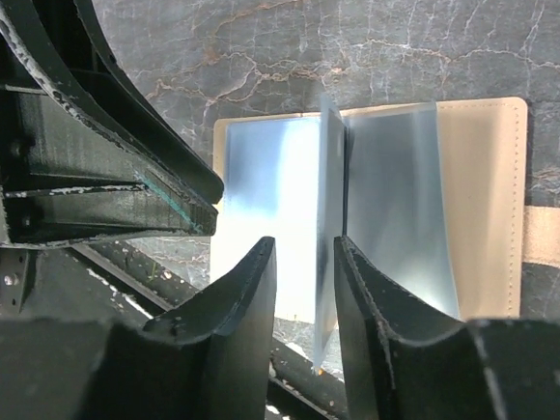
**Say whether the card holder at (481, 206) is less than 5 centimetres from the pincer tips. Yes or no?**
no

